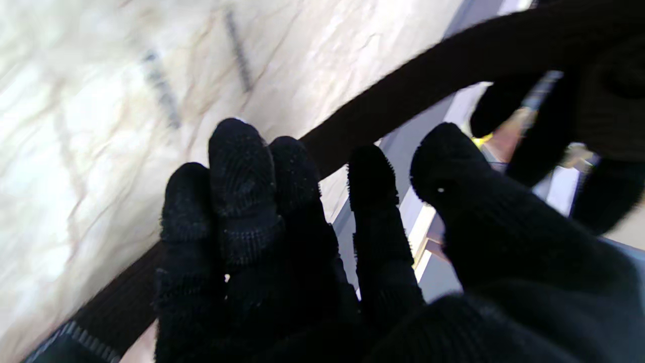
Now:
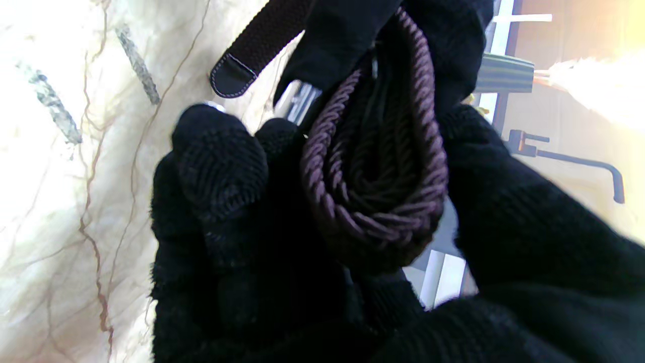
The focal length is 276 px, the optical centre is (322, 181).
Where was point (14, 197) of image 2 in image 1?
[118, 179]
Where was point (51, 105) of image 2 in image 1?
[158, 86]
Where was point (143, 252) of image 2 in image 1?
hidden
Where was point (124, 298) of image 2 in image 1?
hidden
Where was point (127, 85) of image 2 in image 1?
[226, 70]
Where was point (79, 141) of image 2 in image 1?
[179, 125]
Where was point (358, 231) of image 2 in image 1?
moved
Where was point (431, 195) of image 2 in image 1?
moved
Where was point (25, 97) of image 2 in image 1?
[135, 78]
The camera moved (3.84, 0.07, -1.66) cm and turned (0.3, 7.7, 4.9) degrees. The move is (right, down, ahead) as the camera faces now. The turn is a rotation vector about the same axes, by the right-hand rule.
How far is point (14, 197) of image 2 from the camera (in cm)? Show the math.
Match in image 1: (118, 179)
Lens distortion: too large to triangulate
Depth by eye ≈ 13.7 cm
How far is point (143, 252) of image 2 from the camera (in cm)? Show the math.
Match in image 1: hidden, so can't triangulate
Depth by eye ≈ 22.4 cm
